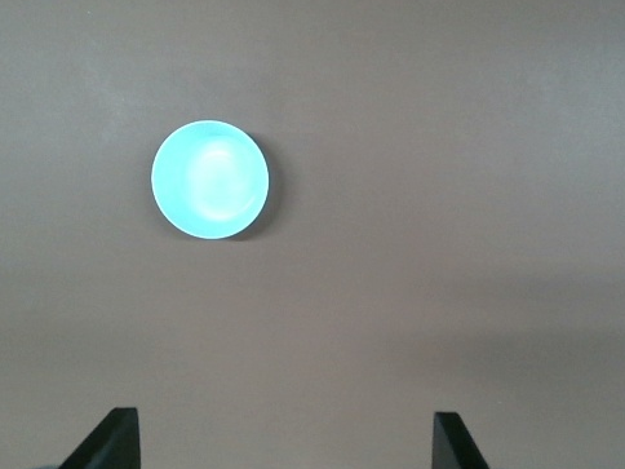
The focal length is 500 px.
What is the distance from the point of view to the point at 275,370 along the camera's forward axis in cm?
57.7

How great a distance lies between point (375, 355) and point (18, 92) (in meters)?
0.490

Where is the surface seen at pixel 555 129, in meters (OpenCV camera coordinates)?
(0.263, -0.113, 0.532)

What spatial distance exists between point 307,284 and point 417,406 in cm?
19.1

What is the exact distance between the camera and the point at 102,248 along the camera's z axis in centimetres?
56.7

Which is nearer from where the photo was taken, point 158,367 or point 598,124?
point 598,124

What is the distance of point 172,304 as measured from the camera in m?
0.572

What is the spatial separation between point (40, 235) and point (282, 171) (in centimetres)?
28.3

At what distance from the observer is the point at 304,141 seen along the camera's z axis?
545 millimetres

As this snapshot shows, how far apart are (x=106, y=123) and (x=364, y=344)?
37.7cm

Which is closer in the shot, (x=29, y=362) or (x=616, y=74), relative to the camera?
(x=616, y=74)

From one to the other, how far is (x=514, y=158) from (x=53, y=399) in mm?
597

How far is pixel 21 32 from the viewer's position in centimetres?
53.9

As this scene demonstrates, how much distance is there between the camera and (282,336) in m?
0.572

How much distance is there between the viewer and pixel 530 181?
0.540 m

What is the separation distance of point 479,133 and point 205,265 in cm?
33.4

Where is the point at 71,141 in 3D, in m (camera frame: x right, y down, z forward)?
(-0.264, -0.102, 0.553)

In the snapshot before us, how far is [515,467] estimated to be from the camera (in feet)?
1.895

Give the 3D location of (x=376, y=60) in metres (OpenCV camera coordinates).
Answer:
(0.068, -0.185, 0.530)

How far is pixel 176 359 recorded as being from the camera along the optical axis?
580mm

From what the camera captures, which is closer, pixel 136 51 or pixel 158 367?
pixel 136 51
